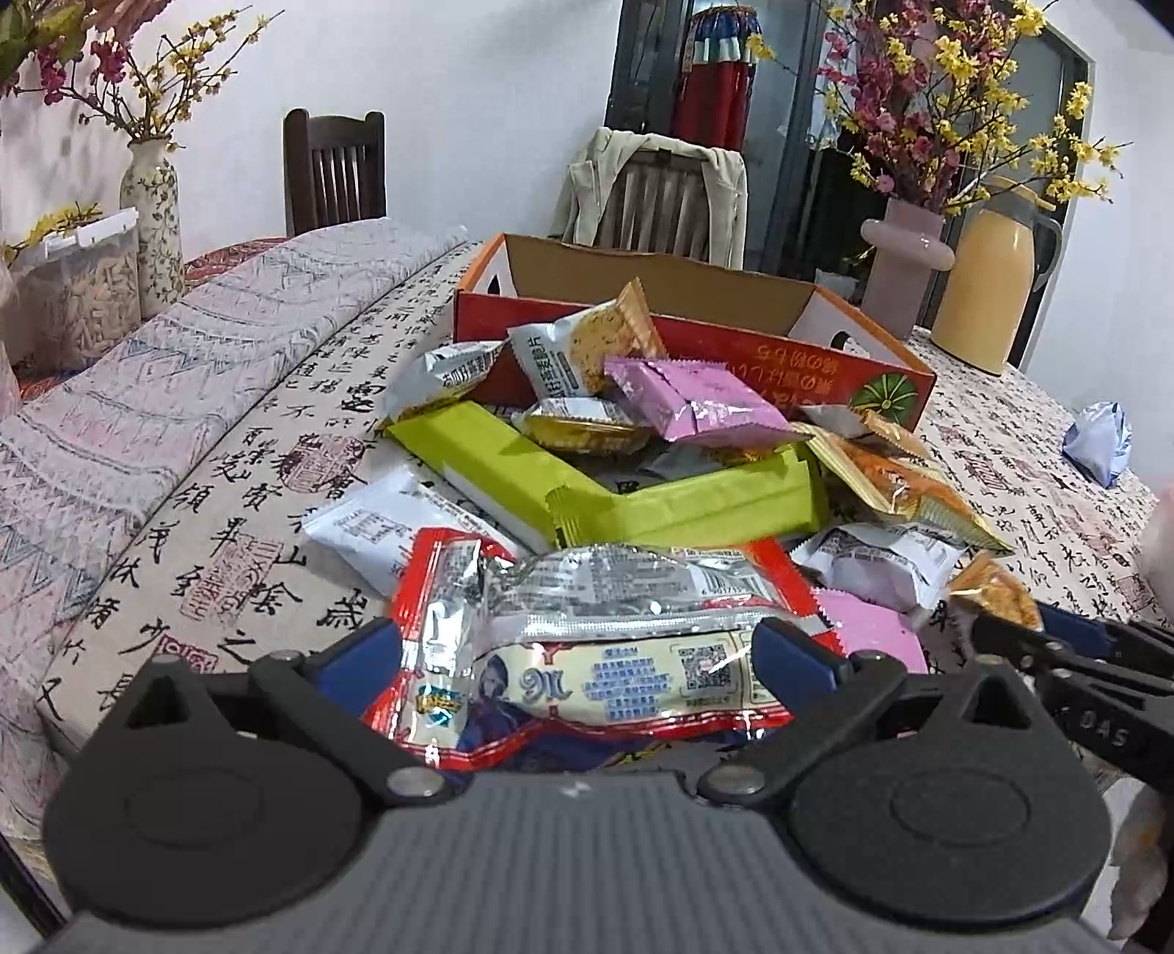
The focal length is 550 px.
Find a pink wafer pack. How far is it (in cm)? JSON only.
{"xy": [690, 403], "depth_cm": 23.6}
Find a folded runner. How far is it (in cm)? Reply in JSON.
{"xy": [182, 368], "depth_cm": 32.2}
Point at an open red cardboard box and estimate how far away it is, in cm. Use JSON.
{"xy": [734, 353], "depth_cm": 31.0}
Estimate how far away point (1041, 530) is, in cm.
30.8
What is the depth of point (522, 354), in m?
0.295
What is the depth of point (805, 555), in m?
0.240
